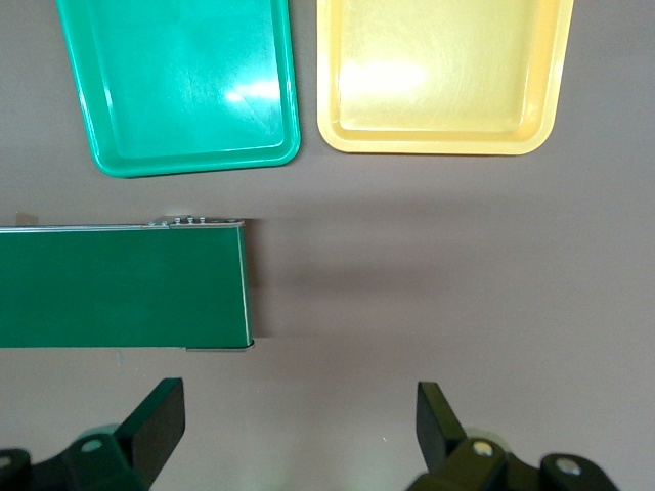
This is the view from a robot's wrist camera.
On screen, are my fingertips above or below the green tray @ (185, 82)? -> The fingertips appear below the green tray @ (185, 82) in the picture.
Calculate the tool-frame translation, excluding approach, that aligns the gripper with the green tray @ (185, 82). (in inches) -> Aligning the claw with the green tray @ (185, 82) in the end effector's frame takes 6.2 inches to the left and 8.6 inches up.
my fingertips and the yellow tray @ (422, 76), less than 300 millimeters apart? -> no
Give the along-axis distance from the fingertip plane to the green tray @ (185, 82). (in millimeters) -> 333 millimeters from the fingertips.
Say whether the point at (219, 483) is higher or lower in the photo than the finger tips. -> The point at (219, 483) is lower in the photo.
